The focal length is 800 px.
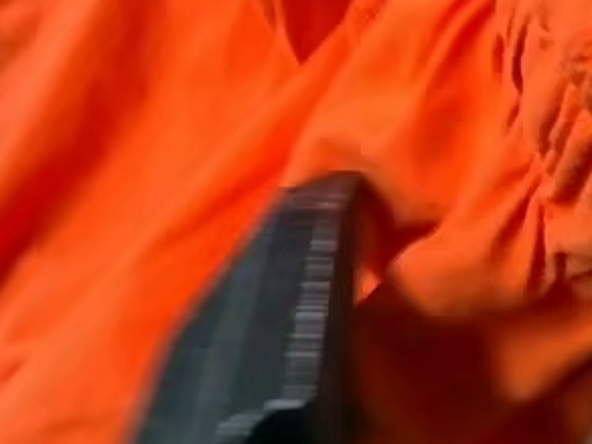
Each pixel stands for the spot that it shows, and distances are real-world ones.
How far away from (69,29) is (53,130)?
1.09 inches

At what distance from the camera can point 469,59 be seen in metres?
0.093

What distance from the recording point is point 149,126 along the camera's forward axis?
0.605 feet

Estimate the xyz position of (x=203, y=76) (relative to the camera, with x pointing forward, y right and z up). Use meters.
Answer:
(0.178, -0.020, 0.032)

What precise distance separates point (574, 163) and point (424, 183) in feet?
0.092

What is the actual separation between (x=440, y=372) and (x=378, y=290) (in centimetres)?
1.0

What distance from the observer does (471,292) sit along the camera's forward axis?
0.074 meters

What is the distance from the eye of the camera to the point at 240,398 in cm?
6.4

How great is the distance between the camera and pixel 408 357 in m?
0.083

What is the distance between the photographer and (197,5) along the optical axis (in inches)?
7.32

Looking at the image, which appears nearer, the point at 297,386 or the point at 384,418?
the point at 297,386

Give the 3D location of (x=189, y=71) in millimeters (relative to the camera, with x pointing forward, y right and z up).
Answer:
(182, -23, 34)

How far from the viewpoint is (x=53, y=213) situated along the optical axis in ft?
0.624

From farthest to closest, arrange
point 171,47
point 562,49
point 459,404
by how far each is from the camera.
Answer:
1. point 171,47
2. point 459,404
3. point 562,49

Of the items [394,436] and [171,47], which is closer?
[394,436]

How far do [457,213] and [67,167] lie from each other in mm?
131

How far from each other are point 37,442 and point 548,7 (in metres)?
0.101

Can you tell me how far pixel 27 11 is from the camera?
24.6cm

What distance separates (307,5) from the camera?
134 millimetres

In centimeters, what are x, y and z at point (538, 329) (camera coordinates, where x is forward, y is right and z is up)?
(7.3, 2.2, -1.0)

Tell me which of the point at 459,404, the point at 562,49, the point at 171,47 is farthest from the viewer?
the point at 171,47

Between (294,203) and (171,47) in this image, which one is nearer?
(294,203)

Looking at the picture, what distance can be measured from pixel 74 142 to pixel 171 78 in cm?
2.7
